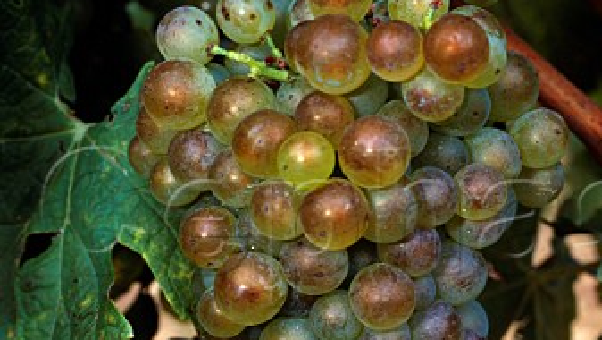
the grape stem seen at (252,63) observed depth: 39.5 centimetres
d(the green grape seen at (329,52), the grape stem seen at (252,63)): 2.4 centimetres
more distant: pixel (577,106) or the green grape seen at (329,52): Pixel (577,106)
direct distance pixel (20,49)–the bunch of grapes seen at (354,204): 13.9 centimetres
